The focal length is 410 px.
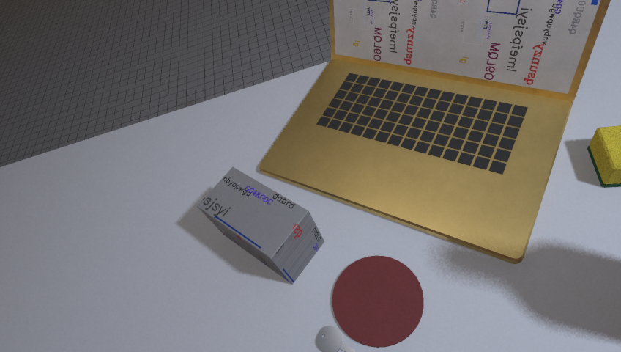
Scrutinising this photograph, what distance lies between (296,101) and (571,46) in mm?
381

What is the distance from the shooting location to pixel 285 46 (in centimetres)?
195.7

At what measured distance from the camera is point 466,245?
17.96 inches

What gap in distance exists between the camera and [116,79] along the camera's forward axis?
85.36 inches

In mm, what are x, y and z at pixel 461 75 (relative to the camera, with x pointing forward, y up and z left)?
(579, 142, -215)

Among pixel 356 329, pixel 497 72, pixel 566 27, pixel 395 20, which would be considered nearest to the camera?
pixel 356 329

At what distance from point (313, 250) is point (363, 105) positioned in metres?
0.237

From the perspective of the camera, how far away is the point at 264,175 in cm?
59.4

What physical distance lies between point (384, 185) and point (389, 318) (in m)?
0.163

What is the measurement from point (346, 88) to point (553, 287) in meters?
0.383

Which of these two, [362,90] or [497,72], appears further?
[362,90]

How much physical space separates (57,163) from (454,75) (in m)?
0.688

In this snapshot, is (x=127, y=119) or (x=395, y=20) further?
(x=127, y=119)

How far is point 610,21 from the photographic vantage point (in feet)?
1.941

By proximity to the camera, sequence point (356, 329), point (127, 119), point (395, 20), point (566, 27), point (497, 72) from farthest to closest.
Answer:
point (127, 119)
point (395, 20)
point (497, 72)
point (566, 27)
point (356, 329)

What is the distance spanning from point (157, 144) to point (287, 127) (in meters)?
0.236

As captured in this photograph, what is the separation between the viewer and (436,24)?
558mm

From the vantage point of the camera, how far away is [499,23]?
0.514 m

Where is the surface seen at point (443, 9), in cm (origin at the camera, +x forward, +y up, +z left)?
(54.2, 22.1, -17.7)

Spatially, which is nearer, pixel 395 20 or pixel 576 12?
pixel 576 12

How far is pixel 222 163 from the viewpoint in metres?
0.628

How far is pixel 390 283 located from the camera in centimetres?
45.6

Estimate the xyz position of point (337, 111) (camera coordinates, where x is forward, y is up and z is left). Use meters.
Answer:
(0.612, 0.098, -0.040)
